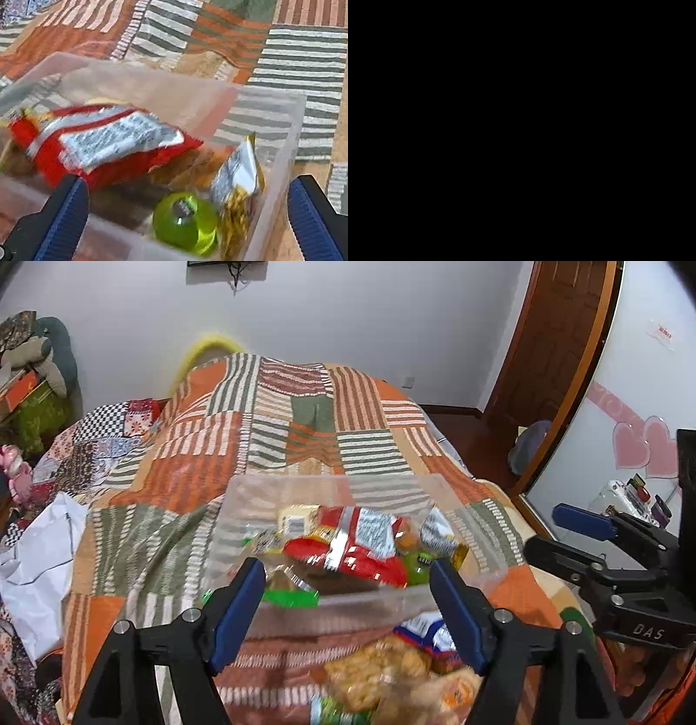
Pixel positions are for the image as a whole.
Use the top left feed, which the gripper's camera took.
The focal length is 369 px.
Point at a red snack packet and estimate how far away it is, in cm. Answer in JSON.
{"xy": [102, 141], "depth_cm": 23.4}
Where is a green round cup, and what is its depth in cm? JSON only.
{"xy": [186, 224], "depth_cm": 23.1}
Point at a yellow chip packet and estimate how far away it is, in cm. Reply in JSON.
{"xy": [237, 182], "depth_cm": 23.5}
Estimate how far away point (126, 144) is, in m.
0.237
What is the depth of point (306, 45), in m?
0.511
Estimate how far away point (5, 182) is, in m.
0.223
